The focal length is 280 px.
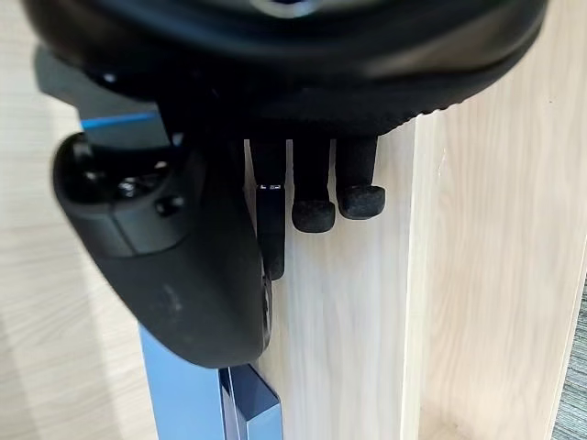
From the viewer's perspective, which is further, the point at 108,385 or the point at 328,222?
the point at 108,385

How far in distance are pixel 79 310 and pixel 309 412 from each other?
277mm

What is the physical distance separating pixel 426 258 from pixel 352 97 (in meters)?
0.105

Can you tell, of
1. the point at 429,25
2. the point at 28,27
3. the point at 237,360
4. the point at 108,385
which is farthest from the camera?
the point at 108,385

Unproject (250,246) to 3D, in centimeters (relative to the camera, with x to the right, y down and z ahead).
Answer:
(-1.4, 0.7, 7.9)

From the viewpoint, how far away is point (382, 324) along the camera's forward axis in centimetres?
14.3

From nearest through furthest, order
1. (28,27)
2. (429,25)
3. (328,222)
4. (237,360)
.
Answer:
(429,25) < (237,360) < (328,222) < (28,27)

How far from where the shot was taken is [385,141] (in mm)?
130

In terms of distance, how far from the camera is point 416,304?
137 millimetres

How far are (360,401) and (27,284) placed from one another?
0.339 metres

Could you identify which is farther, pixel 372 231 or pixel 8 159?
pixel 8 159

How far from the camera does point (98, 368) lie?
0.326 m

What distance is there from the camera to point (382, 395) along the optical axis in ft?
0.494

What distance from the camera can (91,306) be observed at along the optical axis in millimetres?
311

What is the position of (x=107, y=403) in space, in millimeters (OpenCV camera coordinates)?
(-238, 226, 339)

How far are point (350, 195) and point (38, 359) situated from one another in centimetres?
38.9

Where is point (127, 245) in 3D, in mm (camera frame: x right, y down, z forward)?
(-31, 4, 50)

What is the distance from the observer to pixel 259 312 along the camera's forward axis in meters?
0.089

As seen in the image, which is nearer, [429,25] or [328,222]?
[429,25]

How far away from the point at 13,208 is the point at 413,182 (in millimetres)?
359

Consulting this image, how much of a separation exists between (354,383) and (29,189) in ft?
1.118

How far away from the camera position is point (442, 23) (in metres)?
0.042

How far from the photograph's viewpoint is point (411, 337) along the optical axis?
5.32 inches
